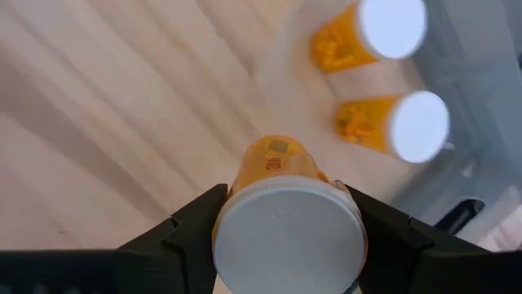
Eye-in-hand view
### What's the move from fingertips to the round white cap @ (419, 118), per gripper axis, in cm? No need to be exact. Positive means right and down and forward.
[9, -2, 6]

